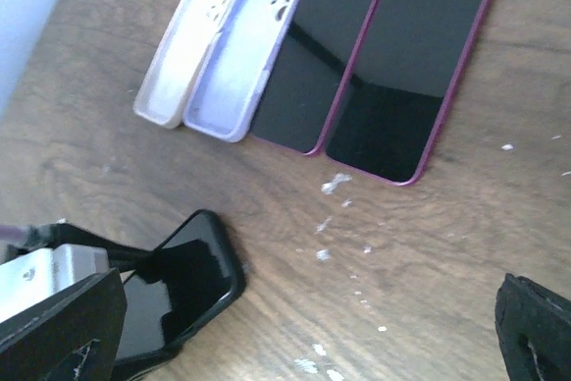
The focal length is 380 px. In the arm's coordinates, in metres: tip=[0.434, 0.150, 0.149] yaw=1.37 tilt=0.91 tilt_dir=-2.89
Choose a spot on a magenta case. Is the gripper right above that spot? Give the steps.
Magenta case: at (482, 12)
Where the gripper would land: (440, 300)
Offset right in the image: about 0.046 m
Offset up in the image: about 0.159 m
Image right, in the arm's axes = (cos(yaw), sin(yaw)) = (cos(1.37), sin(1.37)) = (0.199, 0.980)
Image up, in the arm's axes = (-sin(yaw), cos(yaw)) = (-0.980, 0.199)
Move = offset right * image right + offset up * image up = 0.046 * (0.199, 0.980) + 0.159 * (-0.980, 0.199) = (-0.147, 0.077) m
New position = tip + move = (0.434, 0.150) + (-0.147, 0.077) = (0.287, 0.227) m
Length of the move = sqrt((-0.147)^2 + 0.077^2) = 0.166 m
Lined up (within 0.02 m)? 0.166 >= 0.02, so no
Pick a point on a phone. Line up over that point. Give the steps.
Phone: at (432, 9)
Where the gripper would land: (440, 300)
Offset right in the image: about 0.018 m (measured parallel to the ground, though from here the point appears left of the landing spot)
Offset up in the image: about 0.173 m
Image right, in the arm's axes = (cos(yaw), sin(yaw)) = (cos(1.37), sin(1.37)) = (0.199, 0.980)
Image up, in the arm's axes = (-sin(yaw), cos(yaw)) = (-0.980, 0.199)
Move = offset right * image right + offset up * image up = 0.018 * (0.199, 0.980) + 0.173 * (-0.980, 0.199) = (-0.166, 0.052) m
New position = tip + move = (0.434, 0.150) + (-0.166, 0.052) = (0.268, 0.202) m
Length of the move = sqrt((-0.166)^2 + 0.052^2) = 0.174 m
Lined up before moving (within 0.02 m)? 0.174 >= 0.02, so no
